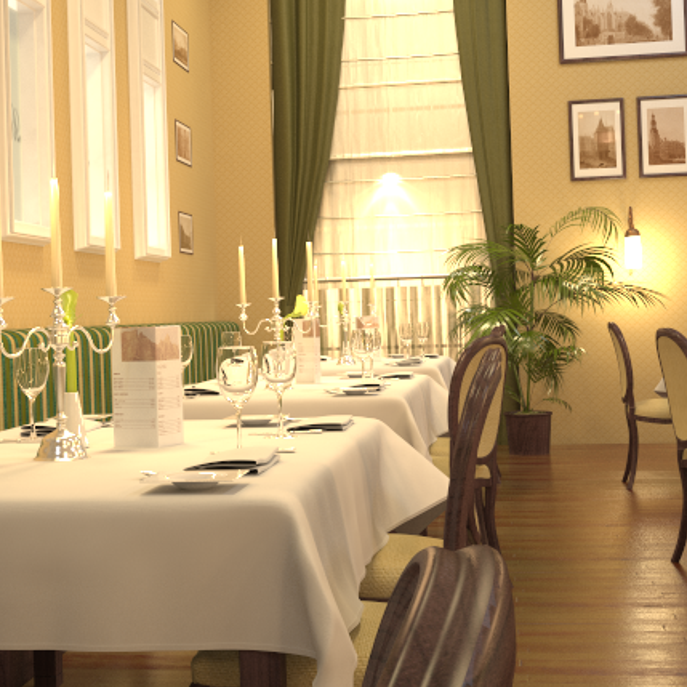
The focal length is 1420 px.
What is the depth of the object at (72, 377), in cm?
331.7
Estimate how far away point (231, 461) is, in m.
2.71
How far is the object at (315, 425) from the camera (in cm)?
365.0
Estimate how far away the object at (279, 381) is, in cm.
340.0
